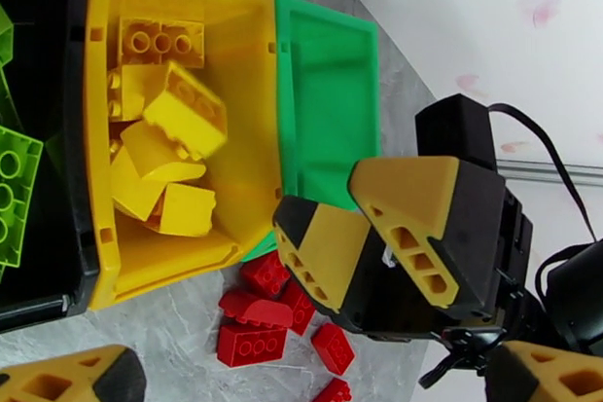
### What is the projected distance from the fingertips to the black bin @ (7, 315) along the approach direction in centimetres?
4.2 centimeters

### The green bin @ (330, 98) left of the gripper? Return a boolean.
false

### From the camera's perspective on the wrist, up or down to point at the yellow bin @ (253, 61)?
up

### With respect to the gripper, is the black bin @ (7, 315) located on the left or on the right?
left

### Does the yellow bin @ (253, 61) lie left or right of the jaws?
left

### I want to know how far the green bin @ (330, 98) is from the camera. In centimetres, please.
35.7 centimeters

### The yellow bin @ (253, 61) is how far from the camera in centimetres?
24.1 centimeters

